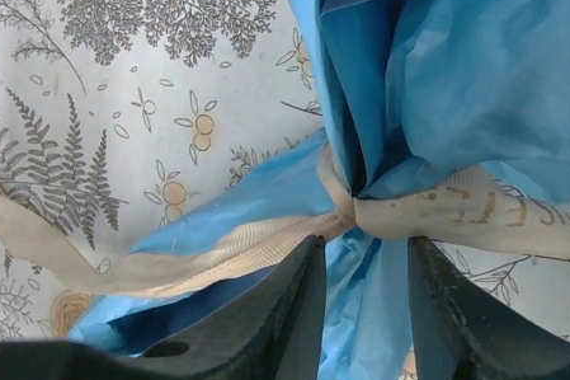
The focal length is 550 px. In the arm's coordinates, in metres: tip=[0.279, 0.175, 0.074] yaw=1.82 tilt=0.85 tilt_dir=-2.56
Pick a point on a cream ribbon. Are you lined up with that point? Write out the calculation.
Cream ribbon: pixel (462, 212)
Spot straight below the gripper: (378, 240)
Offset right in the picture ≈ 0.021 m
Offset up in the picture ≈ 0.007 m
Picture right, in the arm's axes = (cos(yaw), sin(yaw)) = (cos(1.82), sin(1.82)) = (-0.247, 0.969)
Picture up, in the arm's axes = (-sin(yaw), cos(yaw)) = (-0.969, -0.247)
Move = offset right * picture right + offset up * picture up = 0.021 * (-0.247, 0.969) + 0.007 * (-0.969, -0.247) = (-0.012, 0.019) m
Goal = tip + move = (0.279, 0.175) + (-0.012, 0.019) = (0.267, 0.194) m
Length of the move = sqrt((-0.012)^2 + 0.019^2) = 0.022 m
Lined up (within 0.02 m)? 0.022 >= 0.02, so no
